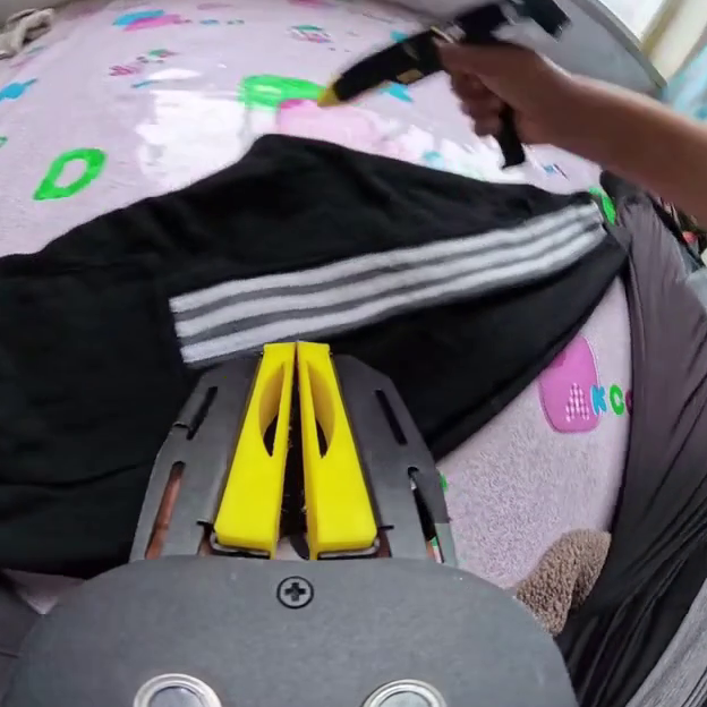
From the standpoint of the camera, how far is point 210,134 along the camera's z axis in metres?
0.295

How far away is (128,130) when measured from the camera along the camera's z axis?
266 millimetres

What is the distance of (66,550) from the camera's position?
121 millimetres

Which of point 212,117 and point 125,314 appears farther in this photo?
point 212,117

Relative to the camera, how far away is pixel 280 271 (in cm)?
24.9

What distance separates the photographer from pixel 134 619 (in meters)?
0.034

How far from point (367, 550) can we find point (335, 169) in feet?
1.081

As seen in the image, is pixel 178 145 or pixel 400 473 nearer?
pixel 400 473

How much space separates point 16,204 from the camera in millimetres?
196

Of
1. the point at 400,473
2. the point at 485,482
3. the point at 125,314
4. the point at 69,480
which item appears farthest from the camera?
the point at 485,482

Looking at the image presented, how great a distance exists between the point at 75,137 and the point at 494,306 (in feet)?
1.777

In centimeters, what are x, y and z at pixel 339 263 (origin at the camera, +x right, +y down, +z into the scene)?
(-1.1, -7.8, 27.0)

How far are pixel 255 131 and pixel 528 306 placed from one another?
0.373 m

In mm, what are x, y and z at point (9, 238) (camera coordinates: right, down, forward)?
(-349, -124, 186)

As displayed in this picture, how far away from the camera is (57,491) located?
0.132m

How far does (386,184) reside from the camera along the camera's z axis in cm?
31.9

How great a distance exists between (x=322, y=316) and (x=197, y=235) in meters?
0.125

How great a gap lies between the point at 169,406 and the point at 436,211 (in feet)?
1.071

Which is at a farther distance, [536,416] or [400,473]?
[536,416]

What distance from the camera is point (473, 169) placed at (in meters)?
0.412

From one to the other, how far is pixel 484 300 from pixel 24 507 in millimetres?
419

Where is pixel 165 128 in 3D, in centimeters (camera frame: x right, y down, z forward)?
(-21.3, -27.8, 28.1)

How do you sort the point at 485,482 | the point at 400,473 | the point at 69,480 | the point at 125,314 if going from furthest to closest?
the point at 485,482 > the point at 125,314 > the point at 69,480 > the point at 400,473
